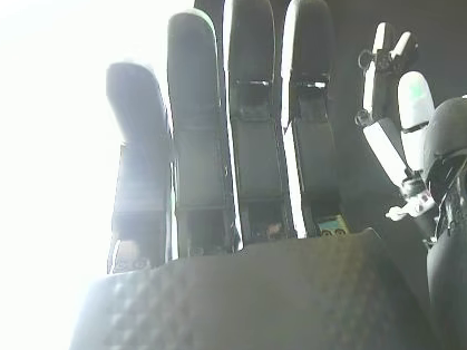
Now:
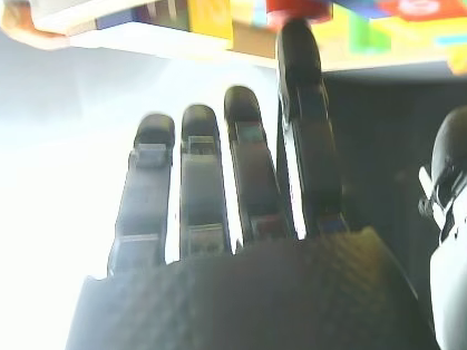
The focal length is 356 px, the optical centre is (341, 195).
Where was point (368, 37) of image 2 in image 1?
out of view
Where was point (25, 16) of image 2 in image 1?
out of view
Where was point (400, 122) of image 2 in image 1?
[356, 15]
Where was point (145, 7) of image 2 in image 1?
out of view
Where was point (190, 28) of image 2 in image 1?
out of view
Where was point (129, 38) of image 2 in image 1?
out of view
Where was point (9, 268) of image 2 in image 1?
out of view
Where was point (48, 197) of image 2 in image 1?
out of view
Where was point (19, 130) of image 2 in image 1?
out of view
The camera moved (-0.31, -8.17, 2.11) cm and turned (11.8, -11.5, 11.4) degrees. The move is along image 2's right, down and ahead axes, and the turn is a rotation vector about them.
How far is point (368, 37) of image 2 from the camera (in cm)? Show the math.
Same point in image 1: out of view, so can't triangulate
Estimated depth ≈ 22.7 cm
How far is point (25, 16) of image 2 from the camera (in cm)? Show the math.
Same point in image 1: out of view, so can't triangulate
Estimated depth ≈ 23.1 cm
